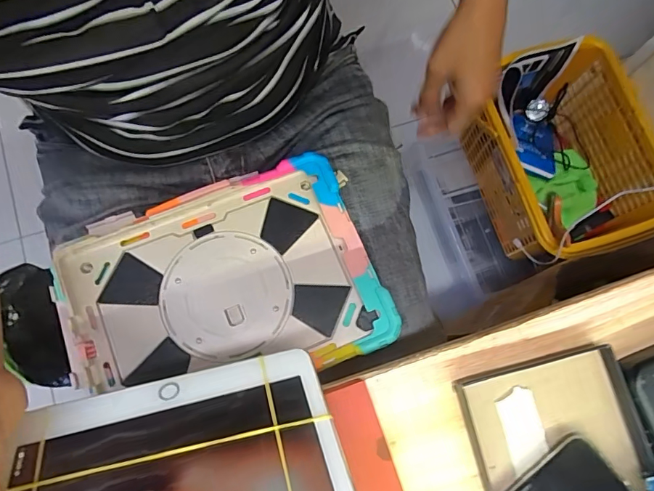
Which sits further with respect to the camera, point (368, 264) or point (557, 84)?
point (557, 84)

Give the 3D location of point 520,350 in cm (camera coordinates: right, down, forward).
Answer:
(12.4, 6.7, 27.9)

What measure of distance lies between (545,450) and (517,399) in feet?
0.106

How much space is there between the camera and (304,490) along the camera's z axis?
212 mm

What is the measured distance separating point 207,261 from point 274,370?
0.162 metres

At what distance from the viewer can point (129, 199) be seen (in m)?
0.423

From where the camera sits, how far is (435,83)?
420mm

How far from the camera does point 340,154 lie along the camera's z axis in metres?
0.432

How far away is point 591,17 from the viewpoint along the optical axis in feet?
3.909

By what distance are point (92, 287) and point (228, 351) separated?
0.429 ft

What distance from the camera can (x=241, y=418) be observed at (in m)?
0.454

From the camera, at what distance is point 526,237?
762mm

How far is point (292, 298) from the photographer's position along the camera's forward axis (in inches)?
15.31

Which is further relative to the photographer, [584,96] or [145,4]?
[584,96]

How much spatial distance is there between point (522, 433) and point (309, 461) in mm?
134

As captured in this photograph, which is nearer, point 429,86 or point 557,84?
point 429,86

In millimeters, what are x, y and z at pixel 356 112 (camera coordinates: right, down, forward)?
(30, -135, 448)

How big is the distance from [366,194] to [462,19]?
0.576 feet

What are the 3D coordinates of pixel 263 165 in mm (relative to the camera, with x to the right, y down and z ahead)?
(-63, -78, 432)

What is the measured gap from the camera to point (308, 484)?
0.215 m

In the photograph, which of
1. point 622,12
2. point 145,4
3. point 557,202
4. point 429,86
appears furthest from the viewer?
point 622,12

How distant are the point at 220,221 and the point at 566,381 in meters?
0.300

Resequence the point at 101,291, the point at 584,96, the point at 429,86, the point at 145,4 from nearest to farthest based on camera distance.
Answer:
1. the point at 145,4
2. the point at 101,291
3. the point at 429,86
4. the point at 584,96
